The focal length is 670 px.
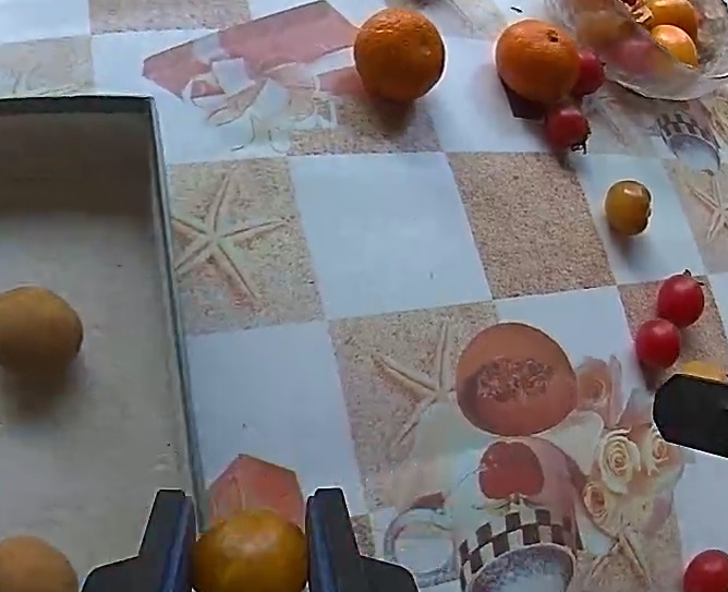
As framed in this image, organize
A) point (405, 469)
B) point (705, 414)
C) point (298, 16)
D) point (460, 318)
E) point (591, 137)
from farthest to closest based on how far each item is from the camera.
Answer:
point (591, 137), point (298, 16), point (460, 318), point (405, 469), point (705, 414)

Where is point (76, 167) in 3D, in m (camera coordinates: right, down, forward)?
(-0.093, -0.043, 0.204)

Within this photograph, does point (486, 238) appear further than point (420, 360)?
Yes

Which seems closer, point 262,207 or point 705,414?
point 705,414

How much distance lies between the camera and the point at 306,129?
248mm

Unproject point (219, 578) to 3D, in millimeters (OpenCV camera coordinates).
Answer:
(-24, 48, 106)

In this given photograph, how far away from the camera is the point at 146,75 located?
0.234 metres

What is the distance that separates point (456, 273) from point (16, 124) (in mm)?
159

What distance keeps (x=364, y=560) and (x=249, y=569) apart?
2.2 cm

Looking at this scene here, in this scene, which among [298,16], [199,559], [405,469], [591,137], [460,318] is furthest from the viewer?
[591,137]

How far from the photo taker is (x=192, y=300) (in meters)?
0.208

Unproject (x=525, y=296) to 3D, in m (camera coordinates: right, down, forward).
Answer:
(0.062, 0.000, 0.253)

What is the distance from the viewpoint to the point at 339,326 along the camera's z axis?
0.222 metres

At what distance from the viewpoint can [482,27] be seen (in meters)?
0.307

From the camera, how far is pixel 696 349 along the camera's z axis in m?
0.279

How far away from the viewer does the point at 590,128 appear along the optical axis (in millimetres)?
305

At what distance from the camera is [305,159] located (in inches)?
9.55

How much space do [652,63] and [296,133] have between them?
6.93 inches

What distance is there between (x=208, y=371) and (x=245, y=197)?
6.4 cm

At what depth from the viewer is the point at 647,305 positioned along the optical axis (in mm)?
277

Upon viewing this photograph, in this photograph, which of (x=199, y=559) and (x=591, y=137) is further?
(x=591, y=137)

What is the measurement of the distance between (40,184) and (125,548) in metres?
0.120

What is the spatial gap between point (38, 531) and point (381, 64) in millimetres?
199
